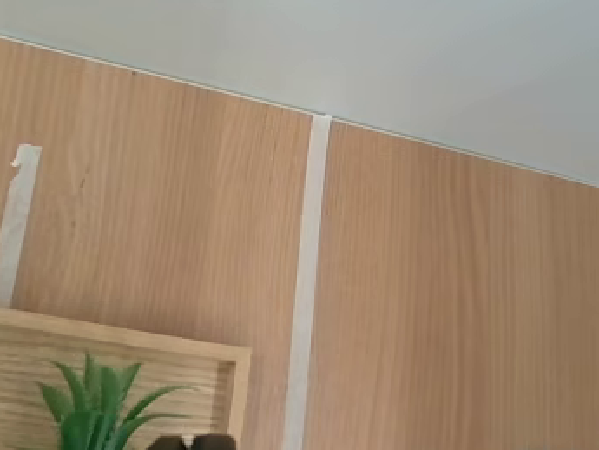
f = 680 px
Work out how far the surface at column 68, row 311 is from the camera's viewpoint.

0.344 meters

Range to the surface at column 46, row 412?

0.319 meters

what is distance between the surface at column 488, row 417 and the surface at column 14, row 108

0.328 meters

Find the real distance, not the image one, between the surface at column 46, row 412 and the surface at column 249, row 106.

0.208 meters

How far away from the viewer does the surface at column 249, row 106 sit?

0.409 meters

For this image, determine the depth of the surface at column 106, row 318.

0.349 meters

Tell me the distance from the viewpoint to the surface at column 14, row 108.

0.363 meters

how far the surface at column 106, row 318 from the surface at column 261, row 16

0.173 meters

